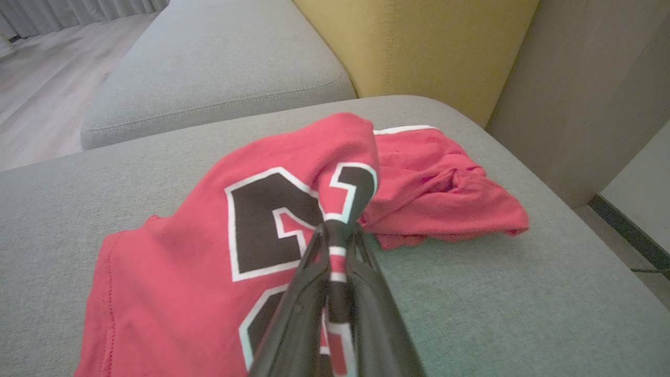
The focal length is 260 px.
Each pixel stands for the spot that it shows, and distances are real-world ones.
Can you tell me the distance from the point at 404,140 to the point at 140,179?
27.9cm

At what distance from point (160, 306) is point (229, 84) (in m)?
0.470

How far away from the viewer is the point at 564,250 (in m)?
0.207

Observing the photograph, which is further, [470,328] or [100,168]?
[100,168]

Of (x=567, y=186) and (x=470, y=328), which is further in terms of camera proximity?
(x=567, y=186)

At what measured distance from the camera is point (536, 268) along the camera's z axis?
19.6cm

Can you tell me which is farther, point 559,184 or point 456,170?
point 559,184

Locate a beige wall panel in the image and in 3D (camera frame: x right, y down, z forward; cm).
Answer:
(576, 94), at (40.5, -19.3, 41.6)

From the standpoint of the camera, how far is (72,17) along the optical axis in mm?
2478

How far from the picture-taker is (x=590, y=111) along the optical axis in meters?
0.416

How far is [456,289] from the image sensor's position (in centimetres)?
18.6

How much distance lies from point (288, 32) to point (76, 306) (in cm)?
69.4

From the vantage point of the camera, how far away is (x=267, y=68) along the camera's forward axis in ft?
1.672

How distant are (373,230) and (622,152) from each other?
0.642m

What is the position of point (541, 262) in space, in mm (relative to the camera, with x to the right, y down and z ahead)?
(163, 42, 200)

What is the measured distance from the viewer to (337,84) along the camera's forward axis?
0.525 metres

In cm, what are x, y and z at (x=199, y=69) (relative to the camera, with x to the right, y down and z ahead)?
(-27.5, -28.2, 51.2)

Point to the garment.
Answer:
[199, 252]

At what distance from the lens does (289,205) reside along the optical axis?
0.352 ft
